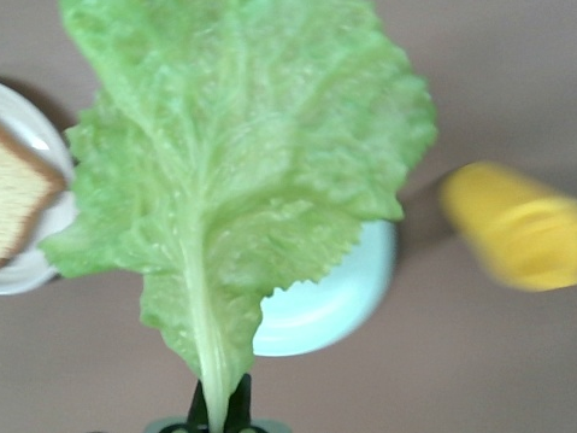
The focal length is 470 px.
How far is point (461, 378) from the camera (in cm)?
41.3
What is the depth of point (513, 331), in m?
0.393
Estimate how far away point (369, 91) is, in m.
0.144
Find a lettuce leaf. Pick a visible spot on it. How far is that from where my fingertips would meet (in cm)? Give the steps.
Where the fingertips would meet: at (227, 401), depth ≈ 16.4 cm
Lettuce leaf: at (231, 170), depth ≈ 13.7 cm
Ahead = object depth − fingertip depth = 13.7 − 16.4 = -2.7 cm
Right of the fingertips ≈ 0.3 cm
Down from the fingertips ≈ -7.7 cm
Total distance = √(ahead² + right² + down²) = √((-2.7)² + 0.3² + (-7.7)²) = 8.2 cm
